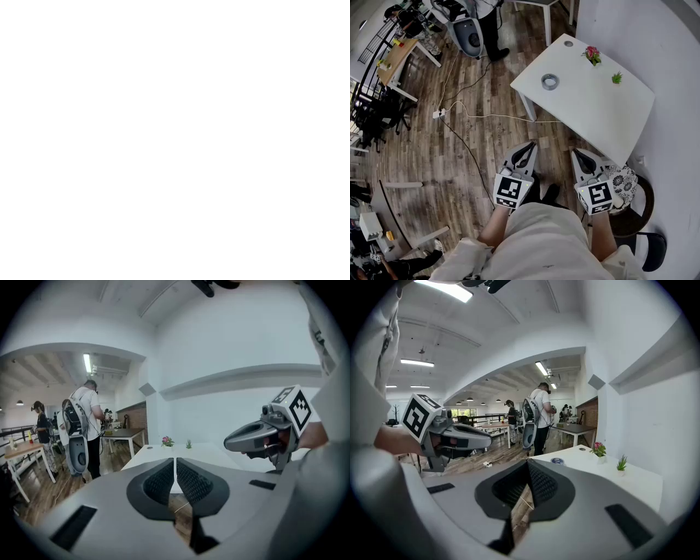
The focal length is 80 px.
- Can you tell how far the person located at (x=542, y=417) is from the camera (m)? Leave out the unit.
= 1.43
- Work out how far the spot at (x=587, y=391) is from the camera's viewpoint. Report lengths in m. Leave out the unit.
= 1.99
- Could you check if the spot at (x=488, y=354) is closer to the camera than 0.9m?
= no
